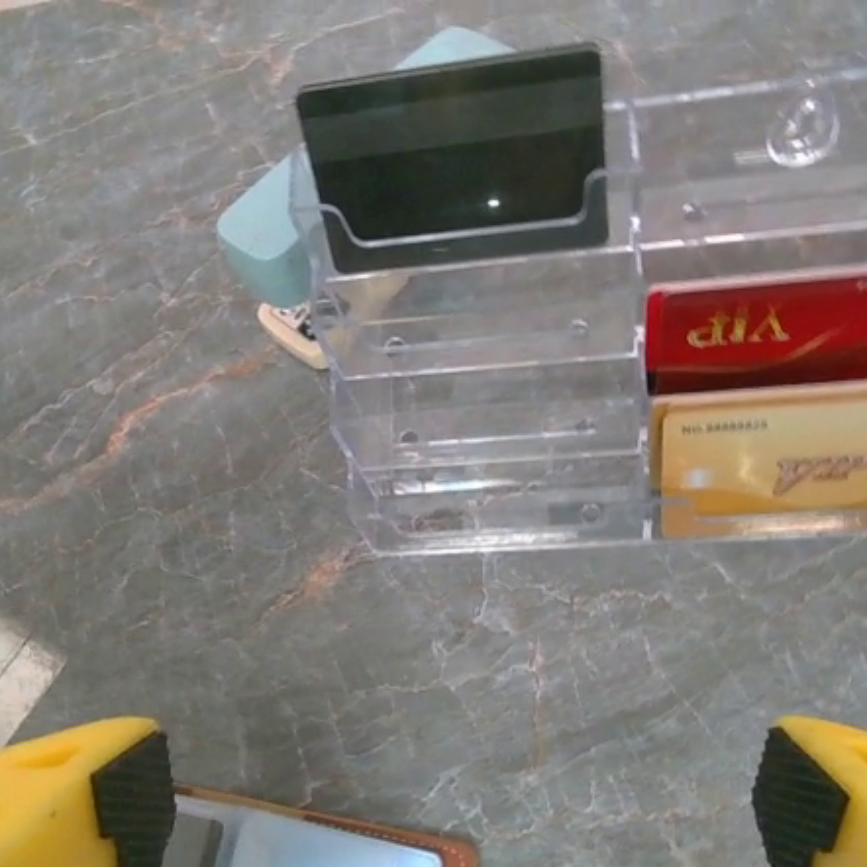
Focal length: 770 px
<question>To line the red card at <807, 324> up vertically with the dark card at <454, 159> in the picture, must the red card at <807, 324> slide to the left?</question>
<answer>yes</answer>
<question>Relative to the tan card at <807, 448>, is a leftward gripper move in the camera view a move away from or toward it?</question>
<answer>away from</answer>
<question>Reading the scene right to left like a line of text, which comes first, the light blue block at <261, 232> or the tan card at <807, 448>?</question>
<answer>the tan card</answer>
